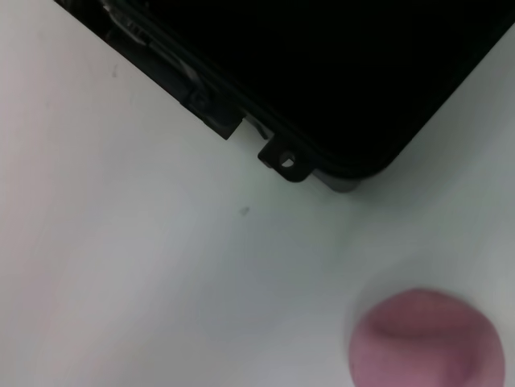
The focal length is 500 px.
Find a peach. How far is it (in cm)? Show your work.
Pixel: (426, 339)
Edges: (351, 337), (499, 337)
Apparent size = 499 - 351 = 148 px
True size ≈ 7.2 cm
Depth = focal length * true size / apparent size = 500 * 7.2 / 148 = 24.3 cm
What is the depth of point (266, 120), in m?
0.193
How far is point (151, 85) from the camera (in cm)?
29.9
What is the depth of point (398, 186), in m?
0.273
